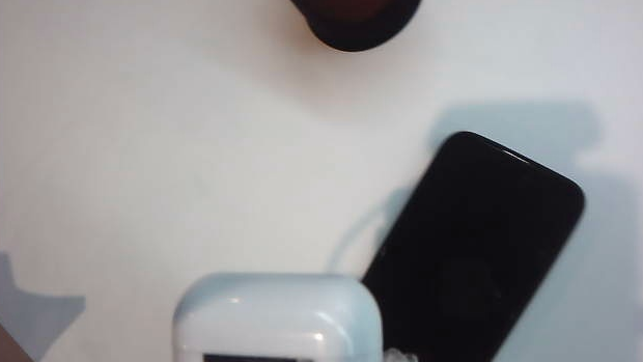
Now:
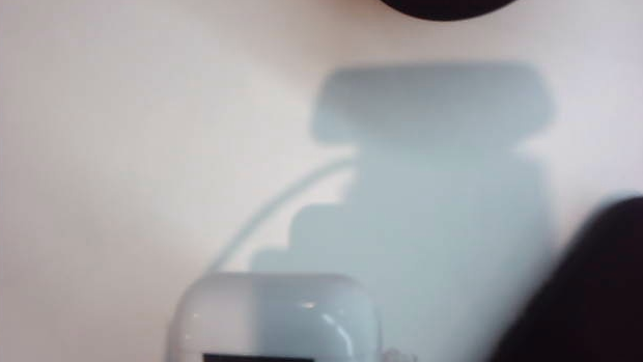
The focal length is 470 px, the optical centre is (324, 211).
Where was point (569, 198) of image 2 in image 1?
[431, 141]
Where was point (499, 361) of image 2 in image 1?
[395, 232]
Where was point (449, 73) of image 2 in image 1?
[364, 79]
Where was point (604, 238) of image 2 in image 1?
[442, 157]
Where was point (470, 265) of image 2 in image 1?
[381, 185]
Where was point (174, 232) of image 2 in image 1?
[219, 190]
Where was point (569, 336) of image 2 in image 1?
[428, 212]
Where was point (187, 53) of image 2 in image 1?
[220, 86]
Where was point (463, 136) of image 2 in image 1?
[373, 114]
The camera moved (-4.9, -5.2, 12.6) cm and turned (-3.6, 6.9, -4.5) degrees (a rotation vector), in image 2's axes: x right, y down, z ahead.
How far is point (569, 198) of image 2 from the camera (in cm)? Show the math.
In image 1: (431, 141)
Lens distortion: small
Without the rotation = (431, 141) rotated by (3.6, -6.9, 4.5) degrees = (380, 119)
Disparity in x = 380 - 569 = -189 px
Pixels from centre = 380 - 324 = 56 px
Depth = (focal length · move right - pixels from centre · move ahead) / disparity = (470 · (-4.9) - 56 · 12.6) / (-189) = (-2303 - 705.6) / (-189) = -3008.6 / (-189) = 15.9 cm
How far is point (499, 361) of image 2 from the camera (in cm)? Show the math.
In image 1: (395, 232)
Lens distortion: small
Without the rotation = (395, 232) rotated by (3.6, -6.9, 4.5) degrees = (337, 206)
Disparity in x = 337 - 499 = -162 px
Pixels from centre = 337 - 324 = 13 px
Depth = (focal length · move right - pixels from centre · move ahead) / disparity = (470 · (-4.9) - 13 · 12.6) / (-162) = (-2303 - 163.8) / (-162) = -2466.8 / (-162) = 15.2 cm
